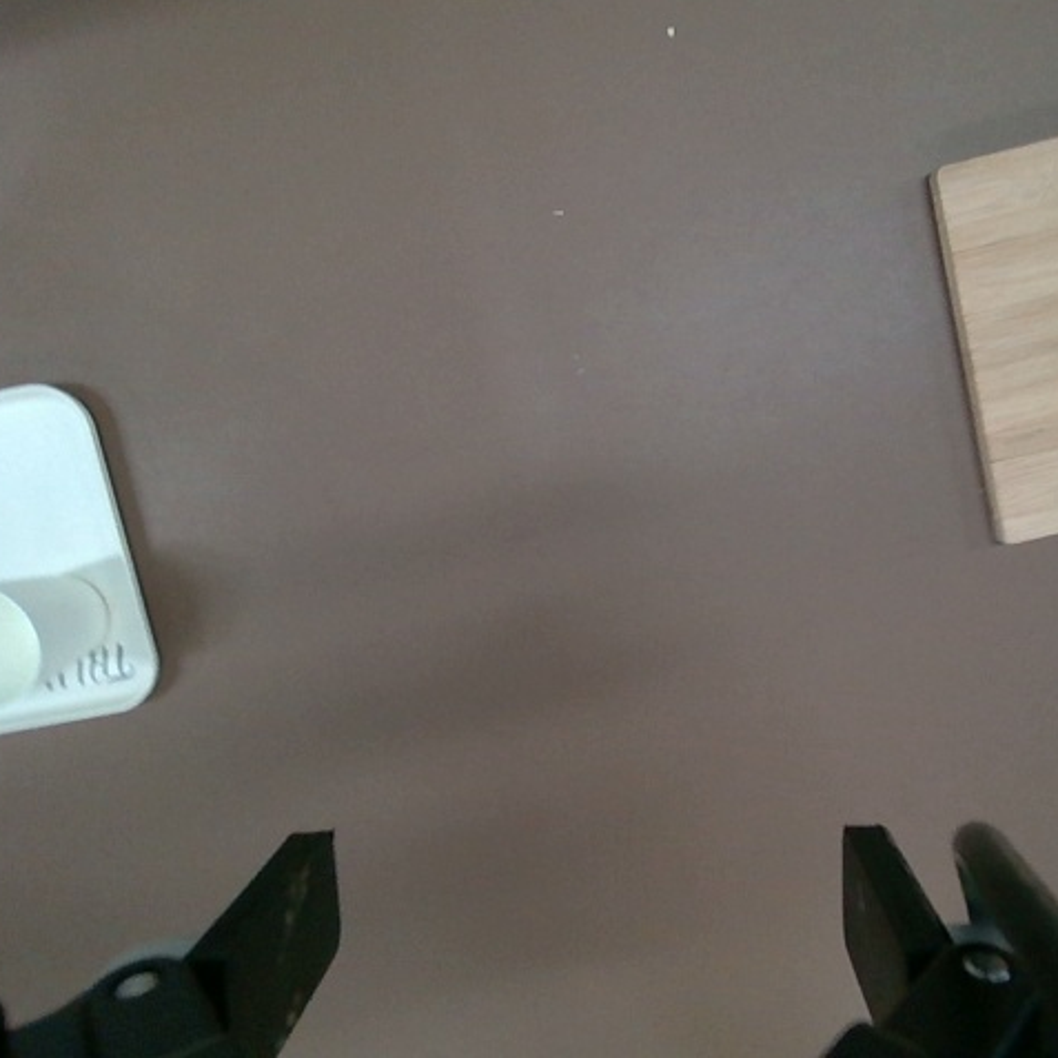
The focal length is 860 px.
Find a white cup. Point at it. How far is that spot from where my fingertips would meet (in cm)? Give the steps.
Where the fingertips would meet: pixel (589, 841), depth ≈ 16.4 cm
White cup: pixel (3, 637), depth ≈ 53.7 cm
Ahead = object depth - fingertip depth = 53.7 - 16.4 = 37.3 cm
Right of the fingertips ≈ -39.5 cm
Down from the fingertips ≈ 0.9 cm
Distance = √(ahead² + right² + down²) = √(37.3² + (-39.5)² + 0.9²) = 54.3 cm
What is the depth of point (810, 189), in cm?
53.1
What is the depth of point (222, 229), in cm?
53.7
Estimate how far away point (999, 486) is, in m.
0.542
